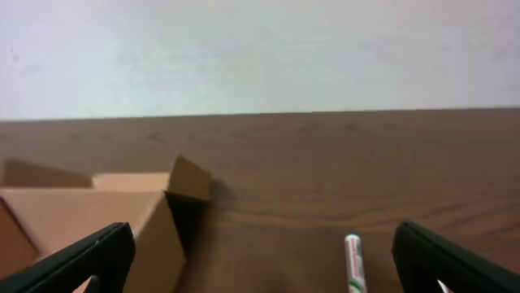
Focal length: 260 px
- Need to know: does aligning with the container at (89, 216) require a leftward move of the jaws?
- Yes
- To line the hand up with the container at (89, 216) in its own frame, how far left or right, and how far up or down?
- Left by 17.8 centimeters, down by 11.1 centimeters
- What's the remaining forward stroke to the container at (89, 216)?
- 14.7 centimeters
